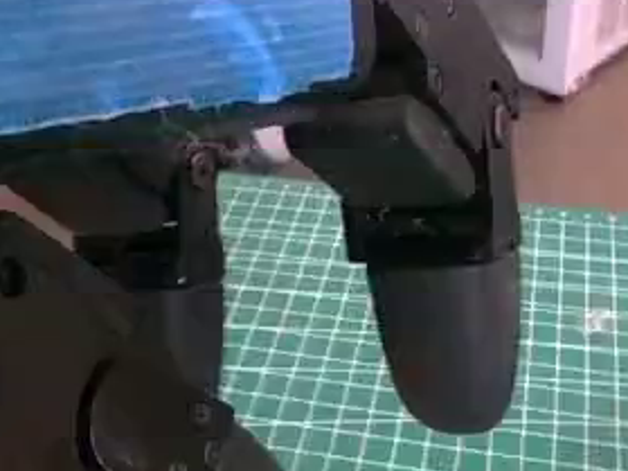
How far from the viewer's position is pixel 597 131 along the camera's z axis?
1.480 metres

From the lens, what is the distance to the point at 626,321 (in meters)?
0.309

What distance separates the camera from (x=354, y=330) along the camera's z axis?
314 millimetres

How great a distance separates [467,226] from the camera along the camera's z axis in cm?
11.9

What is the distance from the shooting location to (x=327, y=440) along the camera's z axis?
27.8 centimetres

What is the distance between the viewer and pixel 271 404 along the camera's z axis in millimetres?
290

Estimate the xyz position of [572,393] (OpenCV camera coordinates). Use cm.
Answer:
(8.5, 5.2, 28.7)

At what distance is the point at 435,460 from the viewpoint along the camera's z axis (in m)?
0.270

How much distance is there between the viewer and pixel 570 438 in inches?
10.75

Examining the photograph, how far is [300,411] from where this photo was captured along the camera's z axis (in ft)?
0.943

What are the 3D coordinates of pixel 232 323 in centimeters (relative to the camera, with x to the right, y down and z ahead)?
(-2.9, 3.1, 31.9)

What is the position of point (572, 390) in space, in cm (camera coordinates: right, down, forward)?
(8.5, 5.1, 28.7)
